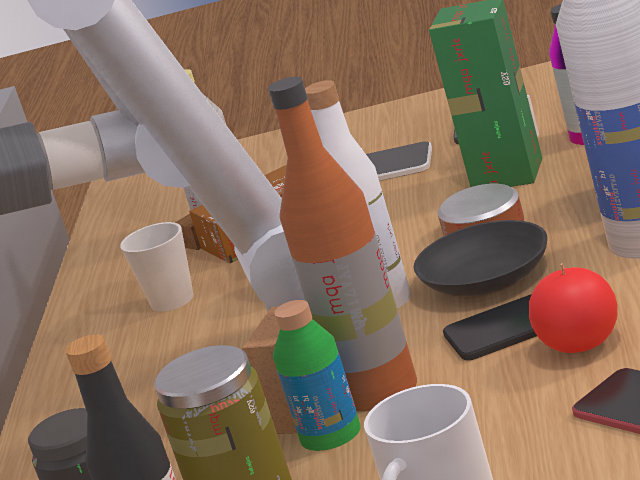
Prompt: From where the camera sits, does the bowl at pixel (482, 258) lie nearer than the jar at pixel (60, 446)?
1) No
2) Yes
Response: 1

Prompt: From where the camera sits, does the bottle at pixel (339, 256) lie nearer than the spot at (50, 46)?
1) No
2) Yes
Response: 2

Prompt: From where the camera sits, does the spot at (471, 54) lie nearer than the spot at (501, 344)?
1) No
2) Yes
Response: 1

Prompt: From where the camera sits, does the spot at (495, 226) lie nearer than the spot at (350, 281)?
1) No
2) Yes
Response: 1

Prompt: Is the spot at (253, 464) in excess of 2 m from the lens?
1) No
2) Yes
Response: 1

Prompt: Check: the spot at (359, 326) nearer than 0.97 m to camera?
1) No
2) Yes
Response: 1

Prompt: What's the distance between the spot at (350, 281) and the spot at (253, 464)?
1) 0.19 m
2) 0.10 m
Response: 1

